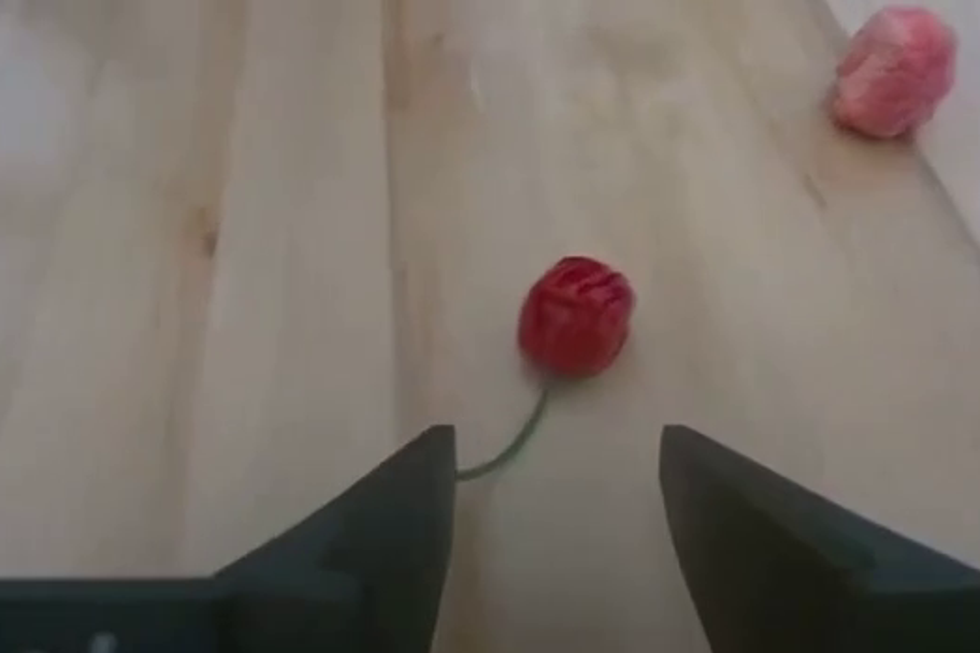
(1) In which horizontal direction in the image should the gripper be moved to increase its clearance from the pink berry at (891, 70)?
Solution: Left
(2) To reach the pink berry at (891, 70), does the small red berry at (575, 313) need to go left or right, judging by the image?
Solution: Right
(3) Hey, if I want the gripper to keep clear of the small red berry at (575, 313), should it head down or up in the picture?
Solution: Down
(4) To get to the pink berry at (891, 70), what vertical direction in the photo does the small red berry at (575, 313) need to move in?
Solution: Up
